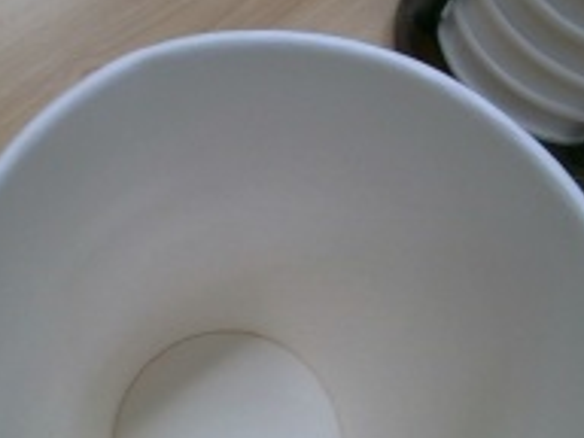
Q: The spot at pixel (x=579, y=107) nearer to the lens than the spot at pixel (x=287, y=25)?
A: yes
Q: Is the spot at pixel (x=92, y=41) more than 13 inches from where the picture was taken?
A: no
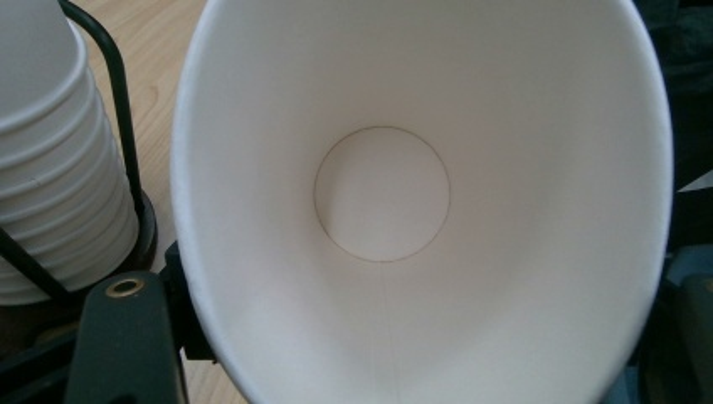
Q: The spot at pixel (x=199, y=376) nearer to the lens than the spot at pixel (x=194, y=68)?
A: no
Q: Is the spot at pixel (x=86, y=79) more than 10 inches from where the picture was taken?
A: no
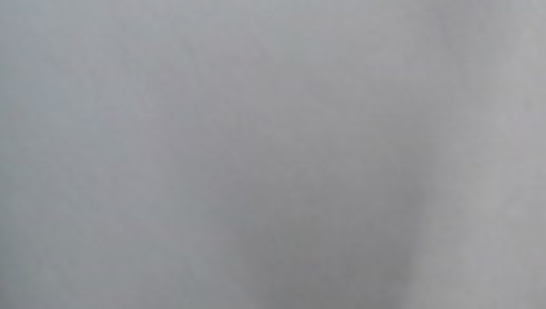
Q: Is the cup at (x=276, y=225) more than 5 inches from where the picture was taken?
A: no
